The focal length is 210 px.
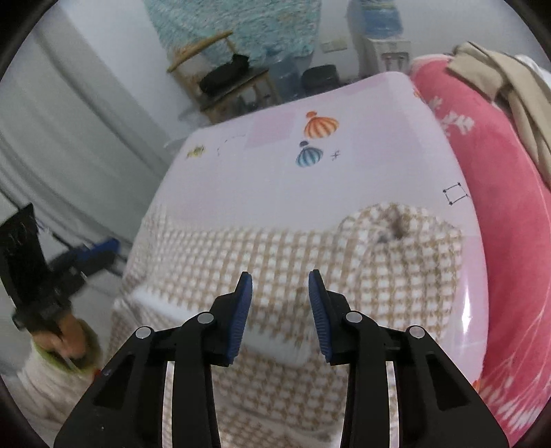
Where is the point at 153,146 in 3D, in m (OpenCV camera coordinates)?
(-0.934, -0.577, 1.252)

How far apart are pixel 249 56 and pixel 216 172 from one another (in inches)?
49.81

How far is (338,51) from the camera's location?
1014 millimetres

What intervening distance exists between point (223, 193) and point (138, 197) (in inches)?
45.91

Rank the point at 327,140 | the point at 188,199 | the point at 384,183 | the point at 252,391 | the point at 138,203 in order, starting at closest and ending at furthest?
the point at 252,391
the point at 384,183
the point at 327,140
the point at 188,199
the point at 138,203

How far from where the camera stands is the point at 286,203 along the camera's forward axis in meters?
0.26

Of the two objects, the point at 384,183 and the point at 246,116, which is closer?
the point at 384,183

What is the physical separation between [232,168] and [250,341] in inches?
11.01

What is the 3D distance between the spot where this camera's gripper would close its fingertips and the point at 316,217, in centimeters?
11.2

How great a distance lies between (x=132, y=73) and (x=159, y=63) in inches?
10.60

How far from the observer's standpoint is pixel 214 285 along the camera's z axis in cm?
18.8

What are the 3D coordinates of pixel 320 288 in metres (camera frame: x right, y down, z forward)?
(0.020, 0.033, 0.105)

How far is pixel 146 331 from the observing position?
0.07 meters

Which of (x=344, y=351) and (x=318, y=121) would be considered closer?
(x=344, y=351)

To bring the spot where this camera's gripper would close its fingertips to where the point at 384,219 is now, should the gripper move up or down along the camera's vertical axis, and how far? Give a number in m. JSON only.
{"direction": "up", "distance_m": 0.041}

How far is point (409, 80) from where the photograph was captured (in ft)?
0.82

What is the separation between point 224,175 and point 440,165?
0.32 metres

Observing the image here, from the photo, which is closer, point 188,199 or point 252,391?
point 252,391

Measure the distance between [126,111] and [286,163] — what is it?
134.8 centimetres

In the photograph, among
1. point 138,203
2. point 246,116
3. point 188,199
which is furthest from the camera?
point 138,203

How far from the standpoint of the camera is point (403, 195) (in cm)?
18.6

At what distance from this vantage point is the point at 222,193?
321 mm

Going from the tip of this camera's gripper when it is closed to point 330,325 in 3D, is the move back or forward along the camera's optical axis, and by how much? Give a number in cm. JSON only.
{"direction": "back", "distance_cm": 5.2}

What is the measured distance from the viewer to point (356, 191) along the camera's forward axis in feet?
0.72

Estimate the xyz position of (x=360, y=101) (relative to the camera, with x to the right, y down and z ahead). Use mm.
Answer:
(127, -202, 285)

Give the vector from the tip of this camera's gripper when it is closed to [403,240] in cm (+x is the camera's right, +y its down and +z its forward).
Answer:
(8.6, -2.6, 0.6)

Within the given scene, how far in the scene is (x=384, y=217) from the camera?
5.99 inches
